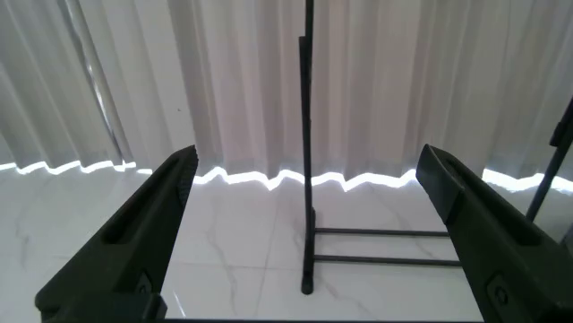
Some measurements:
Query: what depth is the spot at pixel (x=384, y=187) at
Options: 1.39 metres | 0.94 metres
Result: 1.39 metres
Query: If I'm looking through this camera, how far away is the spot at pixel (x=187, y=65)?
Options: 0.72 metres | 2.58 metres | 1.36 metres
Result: 1.36 metres
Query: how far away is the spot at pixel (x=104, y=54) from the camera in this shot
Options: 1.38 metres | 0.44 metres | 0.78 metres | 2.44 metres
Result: 1.38 metres
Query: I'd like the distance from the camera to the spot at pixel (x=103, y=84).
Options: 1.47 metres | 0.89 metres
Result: 1.47 metres
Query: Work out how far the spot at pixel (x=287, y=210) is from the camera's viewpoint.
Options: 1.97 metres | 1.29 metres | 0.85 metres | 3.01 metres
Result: 1.29 metres
